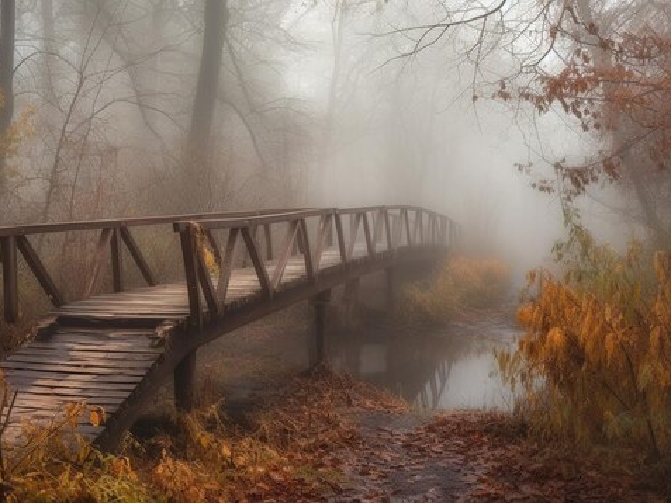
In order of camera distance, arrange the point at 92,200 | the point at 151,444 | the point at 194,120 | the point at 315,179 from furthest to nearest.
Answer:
the point at 315,179 → the point at 194,120 → the point at 92,200 → the point at 151,444

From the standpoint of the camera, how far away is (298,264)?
1183cm

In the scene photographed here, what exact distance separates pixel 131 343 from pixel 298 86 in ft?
99.5

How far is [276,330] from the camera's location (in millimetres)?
14285

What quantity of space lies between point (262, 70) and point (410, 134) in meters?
8.09

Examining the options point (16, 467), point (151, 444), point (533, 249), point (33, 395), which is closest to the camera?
point (16, 467)

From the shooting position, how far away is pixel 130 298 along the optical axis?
27.3ft

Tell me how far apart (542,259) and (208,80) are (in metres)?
16.7

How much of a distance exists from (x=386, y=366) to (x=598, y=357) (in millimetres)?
7569

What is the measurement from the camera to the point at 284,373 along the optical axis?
10.8 m

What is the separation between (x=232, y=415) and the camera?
8424 millimetres

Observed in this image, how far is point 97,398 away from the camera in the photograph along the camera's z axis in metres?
5.51

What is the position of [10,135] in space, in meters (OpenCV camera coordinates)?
(-5.41, -1.93, 12.35)

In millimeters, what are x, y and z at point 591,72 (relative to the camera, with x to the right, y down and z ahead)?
(3266, -2289, 9614)

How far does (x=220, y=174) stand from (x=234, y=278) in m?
6.18

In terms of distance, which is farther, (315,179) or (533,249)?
(533,249)

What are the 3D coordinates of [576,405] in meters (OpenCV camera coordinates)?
(1.89, 1.21, 5.91)

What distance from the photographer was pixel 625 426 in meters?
5.48

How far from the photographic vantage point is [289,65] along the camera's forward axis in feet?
102

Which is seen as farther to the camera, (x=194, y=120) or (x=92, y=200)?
(x=194, y=120)

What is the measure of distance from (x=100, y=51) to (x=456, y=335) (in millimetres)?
14512

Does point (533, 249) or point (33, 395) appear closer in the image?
point (33, 395)

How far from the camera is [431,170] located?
111 ft
